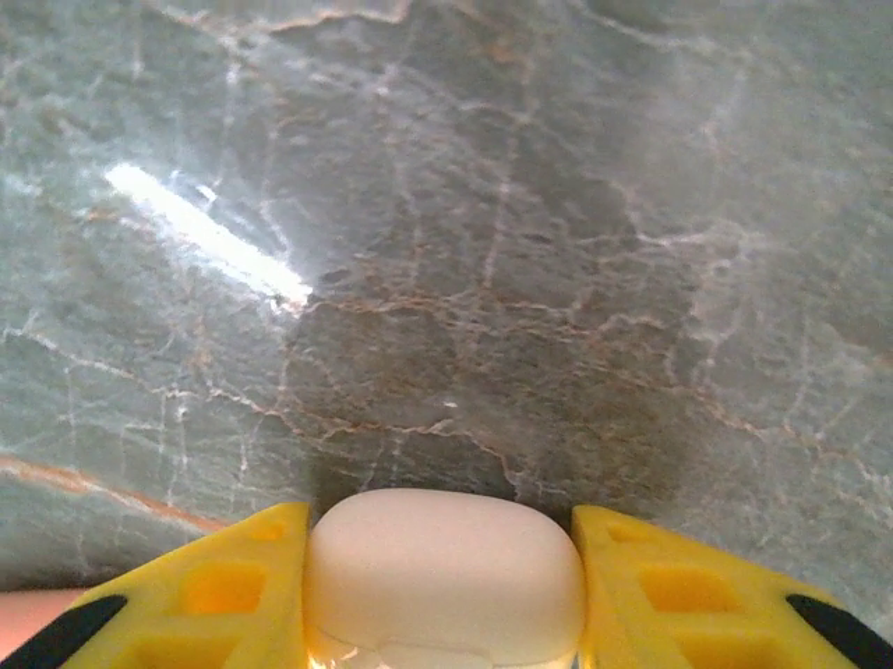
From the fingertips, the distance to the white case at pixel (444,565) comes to 1.9 cm.
